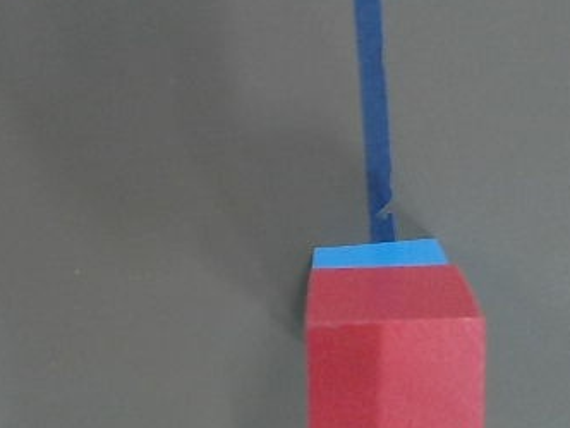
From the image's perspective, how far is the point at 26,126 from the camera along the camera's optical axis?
300 mm

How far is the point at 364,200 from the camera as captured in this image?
29.9cm

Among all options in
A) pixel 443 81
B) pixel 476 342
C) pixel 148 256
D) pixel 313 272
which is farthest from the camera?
pixel 148 256

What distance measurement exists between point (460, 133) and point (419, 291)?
8.0 centimetres

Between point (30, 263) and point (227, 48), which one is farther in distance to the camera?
point (30, 263)

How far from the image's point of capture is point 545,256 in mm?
300

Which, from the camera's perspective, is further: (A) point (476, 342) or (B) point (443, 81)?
(B) point (443, 81)

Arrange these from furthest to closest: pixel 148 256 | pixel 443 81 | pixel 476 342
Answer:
pixel 148 256
pixel 443 81
pixel 476 342

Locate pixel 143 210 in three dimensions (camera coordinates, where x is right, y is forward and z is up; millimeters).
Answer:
(-54, 305, 1)

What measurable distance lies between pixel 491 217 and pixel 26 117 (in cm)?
17.8

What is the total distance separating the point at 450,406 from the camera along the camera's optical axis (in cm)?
21.5

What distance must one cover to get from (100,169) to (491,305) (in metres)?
0.158

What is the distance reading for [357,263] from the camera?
27.1 cm

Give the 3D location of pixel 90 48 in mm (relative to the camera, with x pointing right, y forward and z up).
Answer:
(-71, 293, 60)

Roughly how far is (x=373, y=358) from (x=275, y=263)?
0.320ft

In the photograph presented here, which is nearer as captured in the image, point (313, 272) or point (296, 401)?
point (313, 272)

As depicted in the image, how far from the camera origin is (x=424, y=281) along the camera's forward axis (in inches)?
9.69

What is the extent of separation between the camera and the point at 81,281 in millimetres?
312

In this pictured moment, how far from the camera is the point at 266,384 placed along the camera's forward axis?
1.041 feet

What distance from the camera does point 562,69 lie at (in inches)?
11.23

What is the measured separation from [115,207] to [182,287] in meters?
0.040

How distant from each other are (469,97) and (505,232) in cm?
5.3

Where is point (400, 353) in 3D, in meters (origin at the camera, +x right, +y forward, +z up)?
(0.031, 0.214, -0.037)
